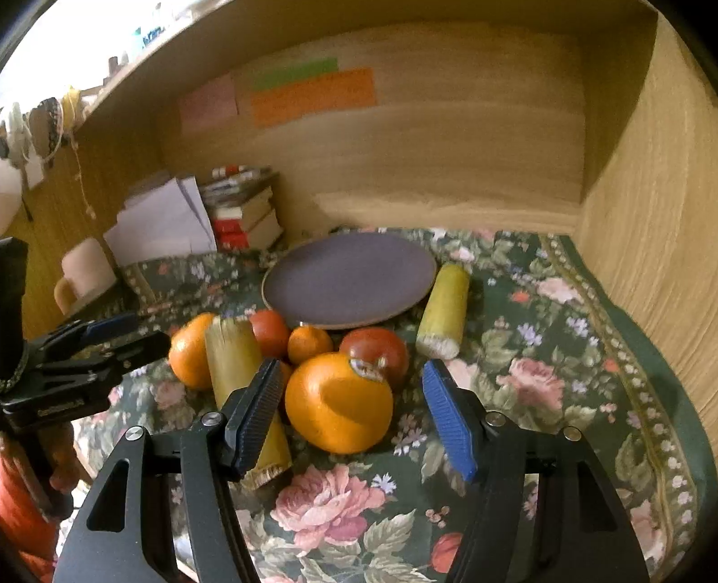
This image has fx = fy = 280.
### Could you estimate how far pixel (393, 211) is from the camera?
Approximately 423mm

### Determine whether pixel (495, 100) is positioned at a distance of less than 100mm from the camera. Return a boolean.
False

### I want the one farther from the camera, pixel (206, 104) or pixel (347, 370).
Pixel (206, 104)

